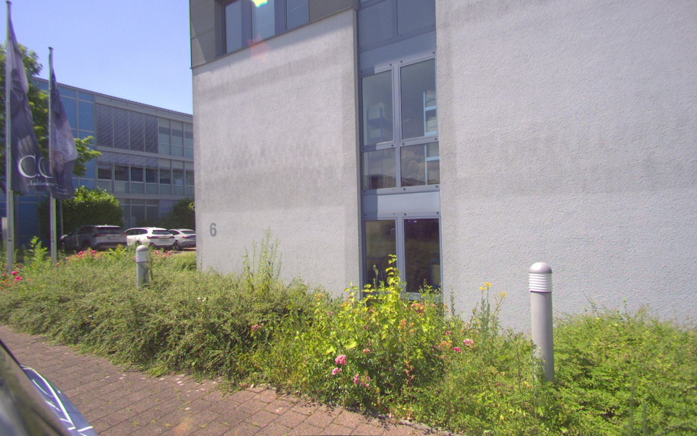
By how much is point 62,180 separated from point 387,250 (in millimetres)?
9171

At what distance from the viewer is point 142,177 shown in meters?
35.3

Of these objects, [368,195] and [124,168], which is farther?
[124,168]

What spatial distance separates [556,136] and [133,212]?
32.3m

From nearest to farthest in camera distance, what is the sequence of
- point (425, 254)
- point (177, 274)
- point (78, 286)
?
point (78, 286) < point (177, 274) < point (425, 254)

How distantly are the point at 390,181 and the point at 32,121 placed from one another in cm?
841

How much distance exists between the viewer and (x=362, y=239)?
819 cm

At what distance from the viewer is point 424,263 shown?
36.2ft

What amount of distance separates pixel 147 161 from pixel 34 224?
9.22 metres

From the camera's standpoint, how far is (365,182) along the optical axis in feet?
27.9

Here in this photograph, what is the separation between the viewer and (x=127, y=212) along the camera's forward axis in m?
30.2

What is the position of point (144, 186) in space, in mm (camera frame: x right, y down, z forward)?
(-17114, -2500, 31197)

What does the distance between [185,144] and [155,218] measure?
24.0 feet

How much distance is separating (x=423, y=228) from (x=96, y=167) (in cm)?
2825

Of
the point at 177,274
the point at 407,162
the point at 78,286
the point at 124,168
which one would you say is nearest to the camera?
the point at 78,286

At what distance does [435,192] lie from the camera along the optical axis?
737 cm

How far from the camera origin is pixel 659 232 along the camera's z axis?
215 inches

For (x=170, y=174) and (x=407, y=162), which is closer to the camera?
(x=407, y=162)

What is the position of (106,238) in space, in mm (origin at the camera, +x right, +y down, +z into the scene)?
(-12562, 1119, 19251)

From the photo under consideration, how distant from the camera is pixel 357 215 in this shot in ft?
26.8

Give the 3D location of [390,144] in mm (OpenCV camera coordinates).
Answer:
(1019, -1532, 7878)

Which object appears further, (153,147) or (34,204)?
(153,147)

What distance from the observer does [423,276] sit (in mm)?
10232
